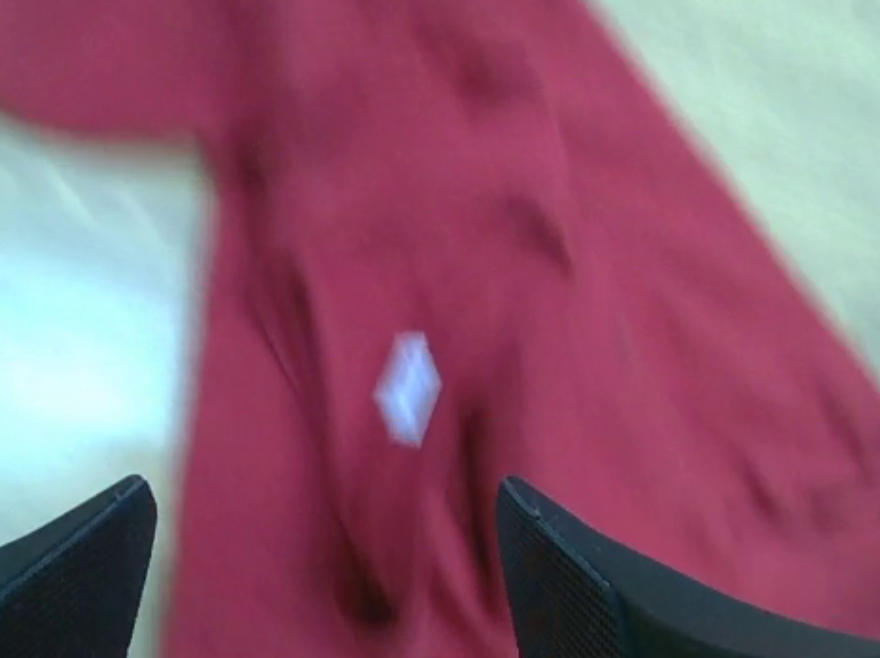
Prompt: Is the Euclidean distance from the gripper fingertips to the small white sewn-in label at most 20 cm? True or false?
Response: True.

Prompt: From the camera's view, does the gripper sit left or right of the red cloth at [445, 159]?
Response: Left.

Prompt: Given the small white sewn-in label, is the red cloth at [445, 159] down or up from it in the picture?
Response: Up.

